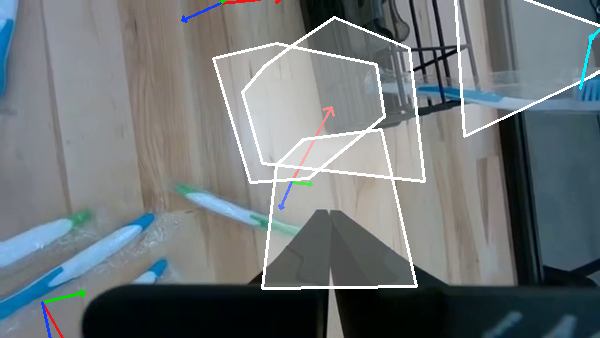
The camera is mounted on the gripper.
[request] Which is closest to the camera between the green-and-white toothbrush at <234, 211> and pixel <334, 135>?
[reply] the green-and-white toothbrush at <234, 211>
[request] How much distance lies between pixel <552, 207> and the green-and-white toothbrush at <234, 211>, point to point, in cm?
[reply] 213.4 cm
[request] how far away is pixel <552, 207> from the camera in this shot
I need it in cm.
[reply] 174.2 cm
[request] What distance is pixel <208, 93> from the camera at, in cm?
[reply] 24.4 cm
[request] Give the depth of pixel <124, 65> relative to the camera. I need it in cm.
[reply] 22.1 cm
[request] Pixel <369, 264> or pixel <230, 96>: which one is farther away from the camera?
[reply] pixel <230, 96>
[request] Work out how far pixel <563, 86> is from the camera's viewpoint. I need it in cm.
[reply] 16.3 cm
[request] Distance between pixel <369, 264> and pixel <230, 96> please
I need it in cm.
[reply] 21.4 cm
